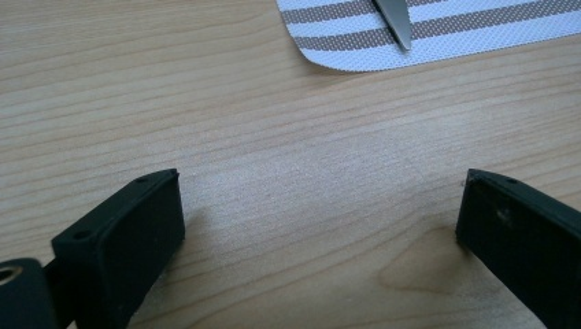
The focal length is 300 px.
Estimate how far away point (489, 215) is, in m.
0.075
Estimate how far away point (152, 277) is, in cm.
7.1
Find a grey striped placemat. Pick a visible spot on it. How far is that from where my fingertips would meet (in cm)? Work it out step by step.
Where the fingertips would meet: pixel (316, 184), depth ≈ 11.4 cm
Grey striped placemat: pixel (337, 29), depth ≈ 14.1 cm
Ahead = object depth − fingertip depth = 14.1 − 11.4 = 2.7 cm
Right of the fingertips ≈ 1.3 cm
Down from the fingertips ≈ -7.2 cm
Straight-line distance = √(ahead² + right² + down²) = √(2.7² + 1.3² + (-7.2)²) = 7.8 cm
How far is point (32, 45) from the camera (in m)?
0.137
